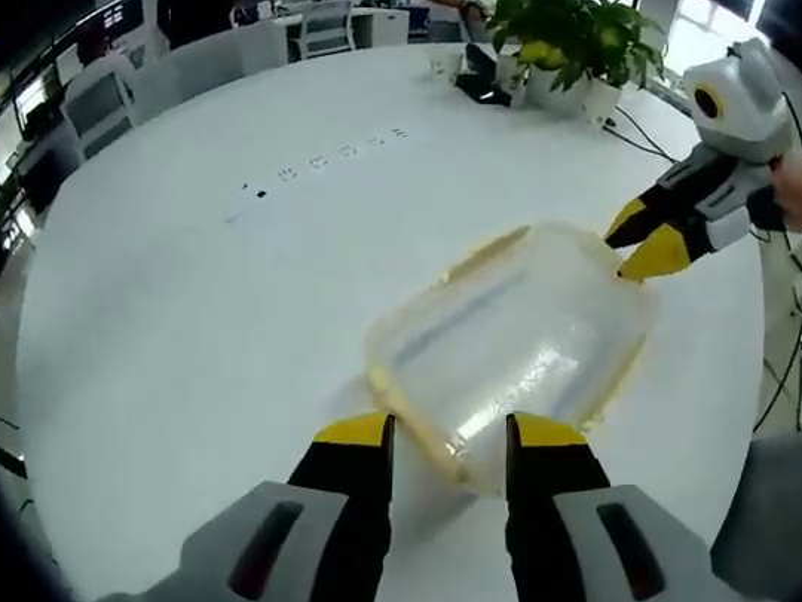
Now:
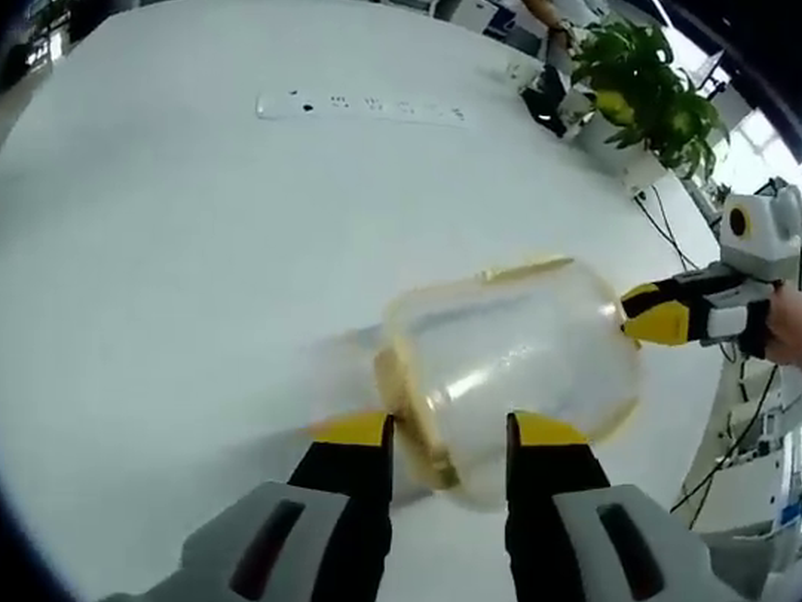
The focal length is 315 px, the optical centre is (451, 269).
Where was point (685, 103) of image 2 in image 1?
[604, 17]
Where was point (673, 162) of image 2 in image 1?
[623, 78]
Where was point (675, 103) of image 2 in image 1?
[595, 22]
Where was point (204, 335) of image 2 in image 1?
[246, 419]
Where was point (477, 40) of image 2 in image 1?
[397, 53]
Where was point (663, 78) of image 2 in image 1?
[572, 5]
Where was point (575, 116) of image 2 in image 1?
[514, 80]
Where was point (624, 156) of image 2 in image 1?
[574, 95]
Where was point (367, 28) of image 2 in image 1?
[290, 93]
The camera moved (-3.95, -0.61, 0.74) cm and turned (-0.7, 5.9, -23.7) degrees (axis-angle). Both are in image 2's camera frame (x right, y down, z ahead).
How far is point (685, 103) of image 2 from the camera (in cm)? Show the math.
Match in image 1: (604, 17)
Lens distortion: too large to triangulate
Estimated depth ~ 39.4 cm
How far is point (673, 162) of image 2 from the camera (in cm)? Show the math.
Match in image 1: (623, 78)
Lens distortion: too large to triangulate
Estimated depth ~ 48.6 cm
